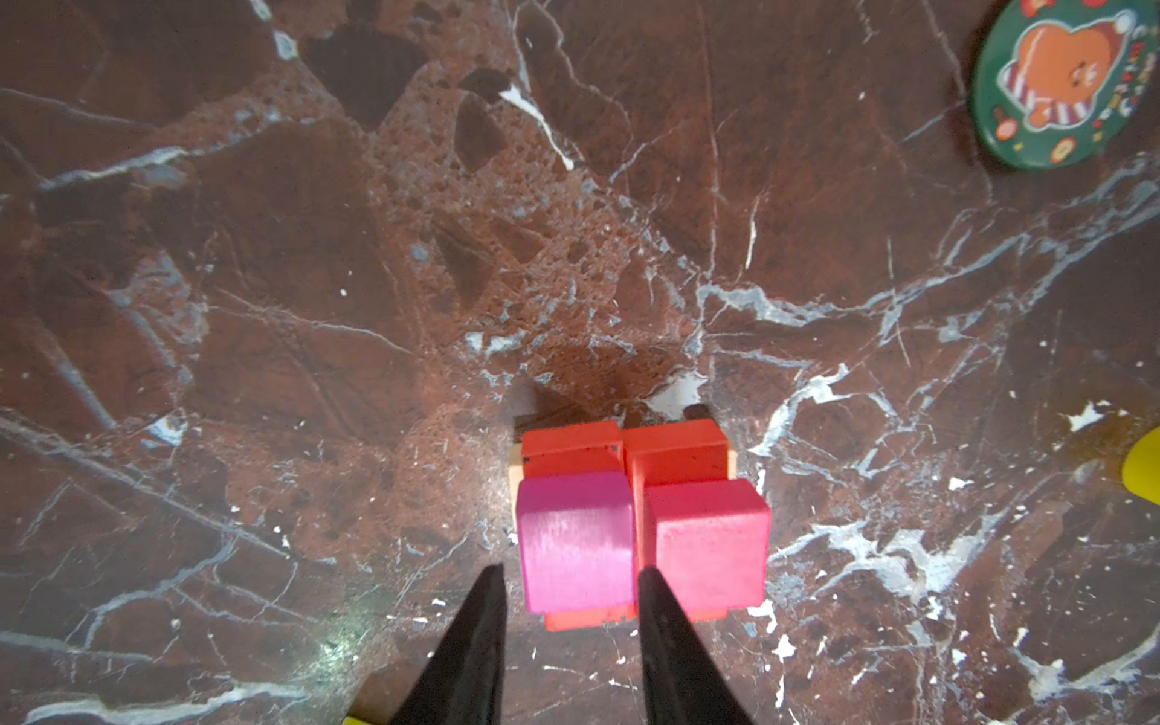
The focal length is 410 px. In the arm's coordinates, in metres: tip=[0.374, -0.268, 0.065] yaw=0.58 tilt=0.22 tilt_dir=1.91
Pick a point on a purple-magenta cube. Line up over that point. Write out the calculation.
Purple-magenta cube: pixel (574, 512)
Going straight down, the gripper lands at: (571, 557)
Offset right in the picture: about 0.001 m
Offset up in the picture: about 0.012 m
Picture right, in the arm's axes = (cos(yaw), sin(yaw)) = (cos(0.58), sin(0.58)) = (0.836, 0.548)
Picture up, in the arm's axes = (-sin(yaw), cos(yaw)) = (-0.548, 0.836)
Move = offset right * picture right + offset up * picture up = 0.001 * (0.836, 0.548) + 0.012 * (-0.548, 0.836) = (-0.006, 0.011) m
Target = tip + move = (0.374, -0.268) + (-0.006, 0.011) = (0.368, -0.257) m
Distance to move = sqrt((-0.006)^2 + 0.011^2) = 0.013 m
Lined up to begin with (within 0.02 m)? 0.013 < 0.02, so yes
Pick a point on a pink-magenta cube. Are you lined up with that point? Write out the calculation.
Pink-magenta cube: pixel (707, 519)
Going straight down, the gripper lands at: (571, 557)
Offset right in the picture: about 0.035 m
Offset up in the picture: about 0.009 m
Picture right, in the arm's axes = (cos(yaw), sin(yaw)) = (cos(0.58), sin(0.58)) = (0.836, 0.548)
Picture up, in the arm's axes = (-sin(yaw), cos(yaw)) = (-0.548, 0.836)
Move = offset right * picture right + offset up * picture up = 0.035 * (0.836, 0.548) + 0.009 * (-0.548, 0.836) = (0.024, 0.027) m
Target = tip + move = (0.374, -0.268) + (0.024, 0.027) = (0.398, -0.241) m
Distance to move = sqrt(0.024^2 + 0.027^2) = 0.036 m
Lined up (within 0.02 m)? 0.036 >= 0.02, so no
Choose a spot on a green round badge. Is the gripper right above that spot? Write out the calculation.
Green round badge: pixel (1041, 81)
Going straight down, the gripper lands at: (571, 557)
Offset right in the picture: about 0.134 m
Offset up in the picture: about 0.114 m
Picture right, in the arm's axes = (cos(yaw), sin(yaw)) = (cos(0.58), sin(0.58)) = (0.836, 0.548)
Picture up, in the arm's axes = (-sin(yaw), cos(yaw)) = (-0.548, 0.836)
Move = offset right * picture right + offset up * picture up = 0.134 * (0.836, 0.548) + 0.114 * (-0.548, 0.836) = (0.050, 0.169) m
Target = tip + move = (0.374, -0.268) + (0.050, 0.169) = (0.424, -0.099) m
Distance to move = sqrt(0.050^2 + 0.169^2) = 0.176 m
Lined up (within 0.02 m)? 0.176 >= 0.02, so no
